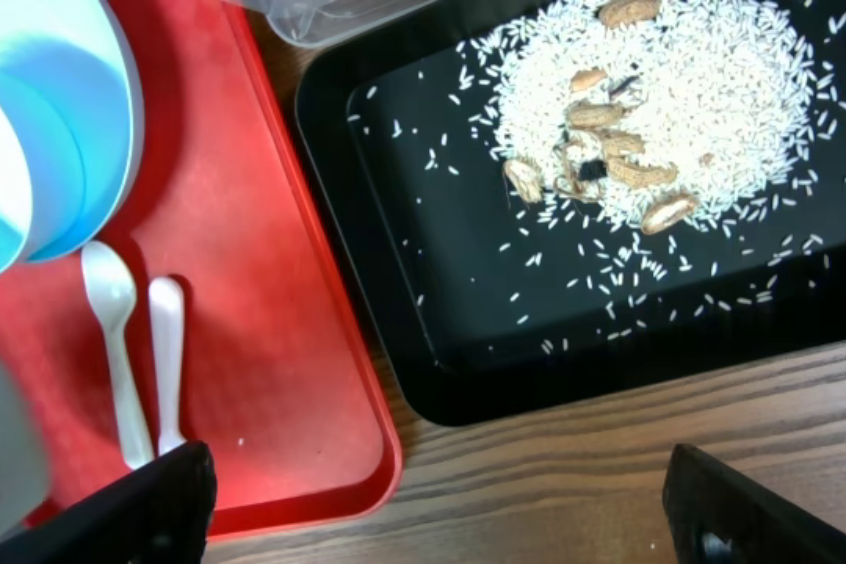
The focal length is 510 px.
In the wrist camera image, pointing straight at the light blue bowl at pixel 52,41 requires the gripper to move up.
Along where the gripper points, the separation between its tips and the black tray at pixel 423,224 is 0.18 m.
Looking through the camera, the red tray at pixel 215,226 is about 0.29 m away.
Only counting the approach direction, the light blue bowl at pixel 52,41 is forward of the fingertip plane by 0.22 m.
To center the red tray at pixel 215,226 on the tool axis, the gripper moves 0.13 m left and 0.02 m down.
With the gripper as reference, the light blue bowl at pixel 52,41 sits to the left.
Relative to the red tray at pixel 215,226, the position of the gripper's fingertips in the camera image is lower.
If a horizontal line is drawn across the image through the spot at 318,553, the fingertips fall above it.
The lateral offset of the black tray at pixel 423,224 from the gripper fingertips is 0.01 m left.
